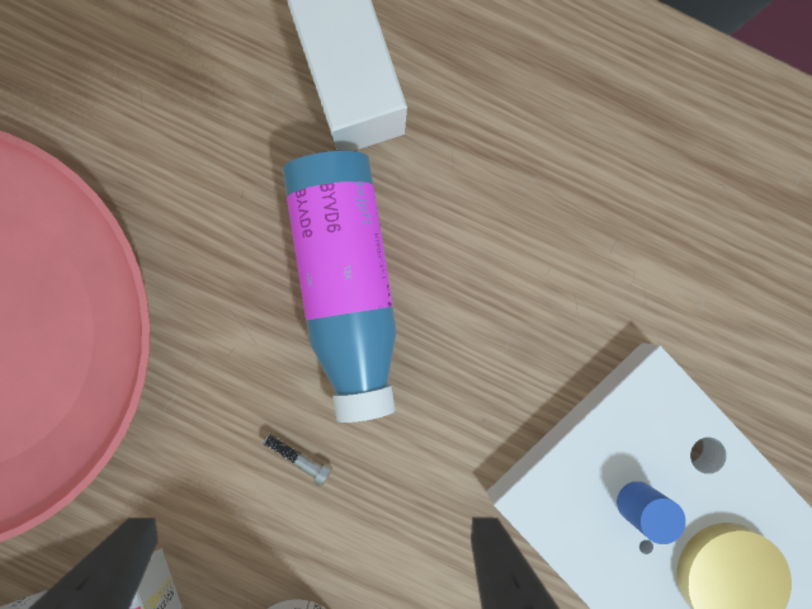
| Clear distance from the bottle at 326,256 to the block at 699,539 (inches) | 2.7 |
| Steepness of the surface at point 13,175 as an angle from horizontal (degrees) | 24 |
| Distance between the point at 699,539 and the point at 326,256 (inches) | 9.2 |
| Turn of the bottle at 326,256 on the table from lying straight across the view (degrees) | 81 |
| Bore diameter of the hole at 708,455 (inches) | 0.7 |
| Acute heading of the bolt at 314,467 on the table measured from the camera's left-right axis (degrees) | 33 |
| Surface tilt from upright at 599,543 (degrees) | 90 |
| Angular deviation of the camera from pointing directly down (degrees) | 2 |
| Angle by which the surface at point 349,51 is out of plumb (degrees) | 90 |
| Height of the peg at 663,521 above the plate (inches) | 1.1 |
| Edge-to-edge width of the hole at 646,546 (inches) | 0.3 |
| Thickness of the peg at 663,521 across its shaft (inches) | 0.8 |
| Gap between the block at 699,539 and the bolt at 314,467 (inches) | 3.3 |
